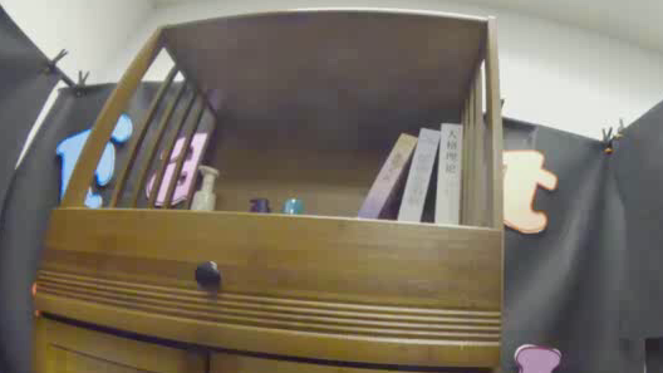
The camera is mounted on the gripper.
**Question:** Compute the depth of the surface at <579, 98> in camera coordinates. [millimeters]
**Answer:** Around 1419 mm.

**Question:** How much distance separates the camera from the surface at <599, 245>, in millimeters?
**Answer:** Around 965 mm.

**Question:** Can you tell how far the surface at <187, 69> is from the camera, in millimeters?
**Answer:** I'd estimate 783 mm.

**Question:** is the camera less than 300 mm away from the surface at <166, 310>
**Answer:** No

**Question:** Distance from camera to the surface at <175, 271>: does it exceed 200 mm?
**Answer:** Yes

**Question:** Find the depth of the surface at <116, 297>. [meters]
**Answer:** About 0.386 m from the camera.

